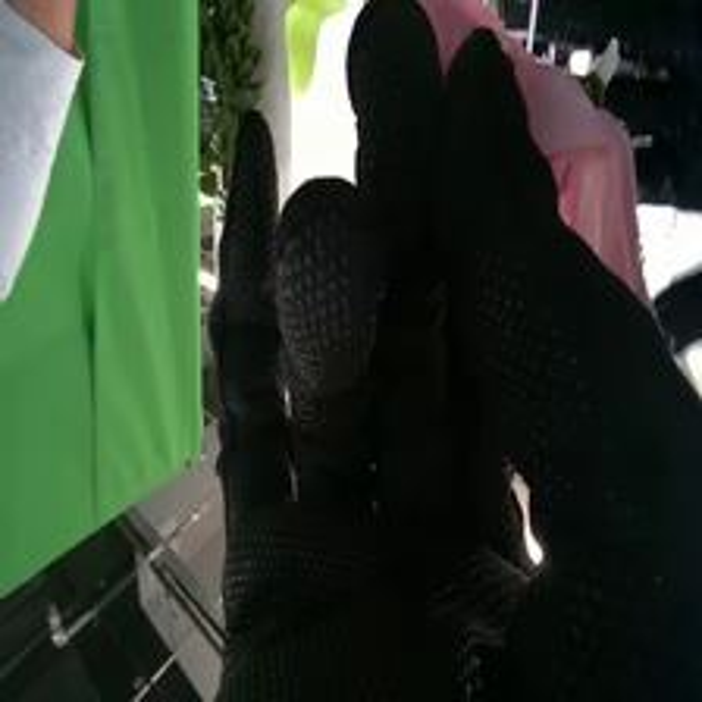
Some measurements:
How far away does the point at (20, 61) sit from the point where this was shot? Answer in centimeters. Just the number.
39.3
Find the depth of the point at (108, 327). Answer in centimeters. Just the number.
82.9
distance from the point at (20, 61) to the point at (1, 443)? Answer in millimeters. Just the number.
528
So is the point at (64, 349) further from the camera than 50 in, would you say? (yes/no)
No.
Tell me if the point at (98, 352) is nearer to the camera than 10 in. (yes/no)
No.
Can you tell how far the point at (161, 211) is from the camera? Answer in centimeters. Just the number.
83.6
